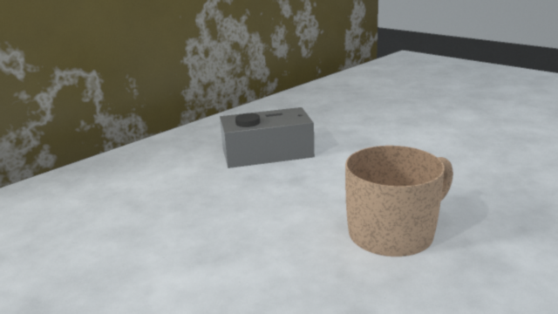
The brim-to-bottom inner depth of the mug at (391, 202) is 3 inches.
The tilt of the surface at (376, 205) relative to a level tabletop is 89 deg.
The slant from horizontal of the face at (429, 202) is 89 deg.
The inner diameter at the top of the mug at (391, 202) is 3 inches.
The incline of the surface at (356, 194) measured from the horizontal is 89 deg.
